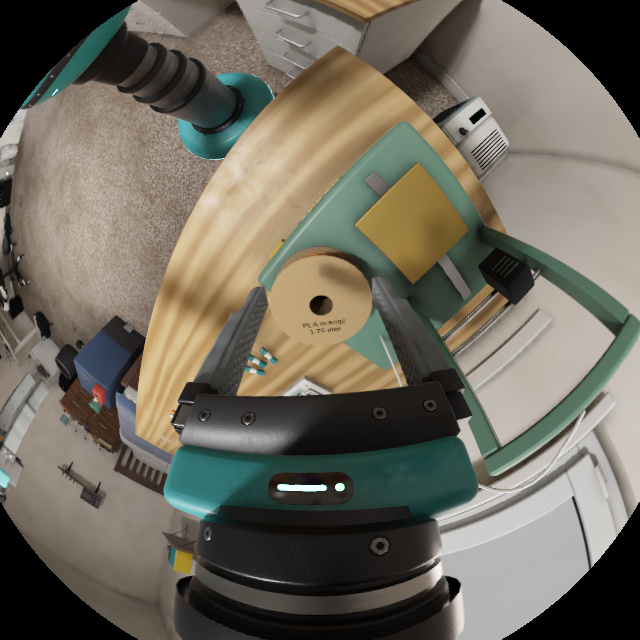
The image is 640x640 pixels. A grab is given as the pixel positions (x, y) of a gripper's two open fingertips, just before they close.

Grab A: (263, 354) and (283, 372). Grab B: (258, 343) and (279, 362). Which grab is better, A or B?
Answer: B

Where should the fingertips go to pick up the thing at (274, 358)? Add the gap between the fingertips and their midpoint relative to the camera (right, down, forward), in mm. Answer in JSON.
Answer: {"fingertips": [[256, 341], [280, 365]], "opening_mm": 85, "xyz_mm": [-116, 76, 489]}

